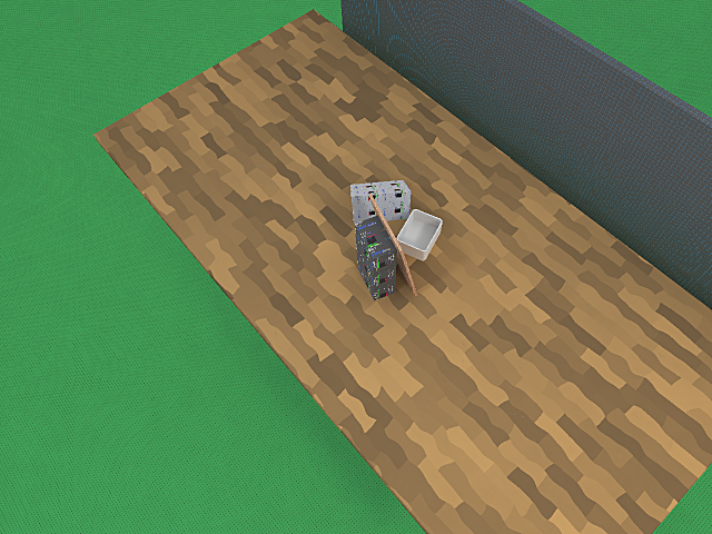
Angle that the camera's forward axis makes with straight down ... 30 deg
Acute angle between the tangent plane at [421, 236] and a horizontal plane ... 0 deg
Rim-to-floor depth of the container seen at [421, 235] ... 33 mm
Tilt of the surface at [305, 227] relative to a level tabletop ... 0 deg
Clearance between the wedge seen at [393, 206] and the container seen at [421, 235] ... 7 mm
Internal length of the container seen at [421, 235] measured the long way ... 81 mm
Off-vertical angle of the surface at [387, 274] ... 0 deg
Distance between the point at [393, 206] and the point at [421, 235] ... 84 mm
